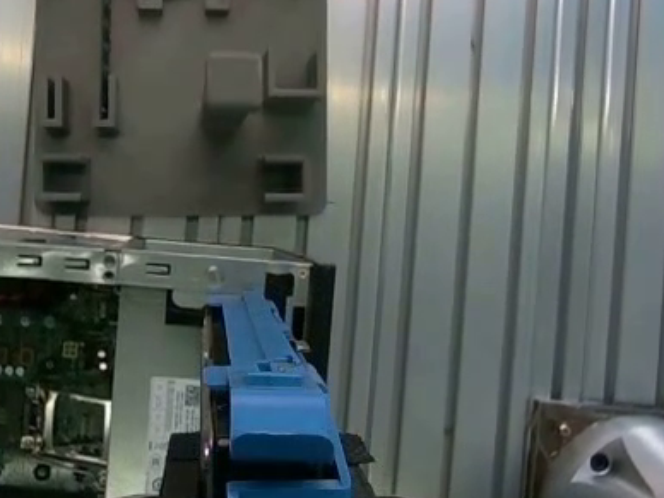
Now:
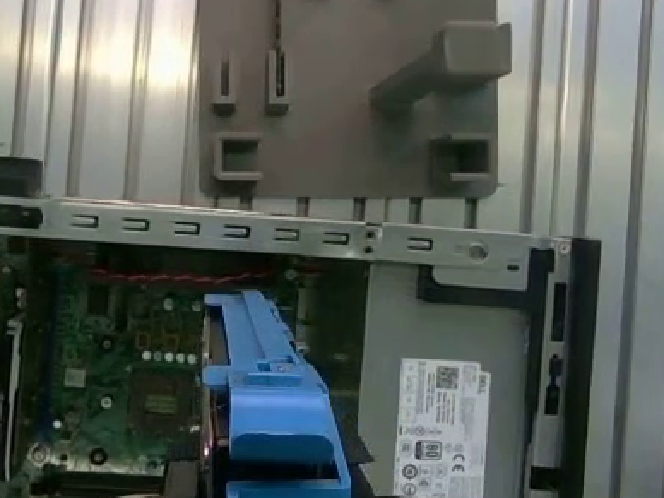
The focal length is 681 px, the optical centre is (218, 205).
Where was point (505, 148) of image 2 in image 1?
[335, 165]
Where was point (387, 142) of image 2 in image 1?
[217, 162]
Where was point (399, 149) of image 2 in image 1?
[229, 169]
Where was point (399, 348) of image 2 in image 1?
[149, 367]
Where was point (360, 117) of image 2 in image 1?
[190, 138]
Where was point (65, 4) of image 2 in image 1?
out of view
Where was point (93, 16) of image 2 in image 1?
out of view
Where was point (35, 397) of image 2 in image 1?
out of view
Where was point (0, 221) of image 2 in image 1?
out of view
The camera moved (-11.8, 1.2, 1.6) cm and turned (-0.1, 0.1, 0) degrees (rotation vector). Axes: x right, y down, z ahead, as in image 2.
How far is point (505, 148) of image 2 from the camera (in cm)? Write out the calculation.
Match in image 1: (335, 165)
Lens distortion: small
Corrected for the turn = (335, 165) rotated by (0.1, -0.1, 0) degrees = (334, 164)
Shift in x = 334 − 505 = -171 px
Pixels from centre = 334 − 218 = 116 px
Depth = (focal length × move right − pixels from centre × move ahead) / shift = (681 × (-11.8) − 116 × 1.6) / (-171) = (-8035.8 − 185.6) / (-171) = -8221.4 / (-171) = 48.1 cm
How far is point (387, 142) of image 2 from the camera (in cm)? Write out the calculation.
Match in image 1: (217, 162)
Lens distortion: small
Corrected for the turn = (217, 162) rotated by (0.1, -0.1, 0) degrees = (216, 161)
Shift in x = 216 − 387 = -171 px
Pixels from centre = 216 − 218 = -2 px
Depth = (focal length × move right − pixels from centre × move ahead) / shift = (681 × (-11.8) − (-2) × 1.6) / (-171) = (-8035.8 − (-3.2)) / (-171) = -8032.6 / (-171) = 47.0 cm
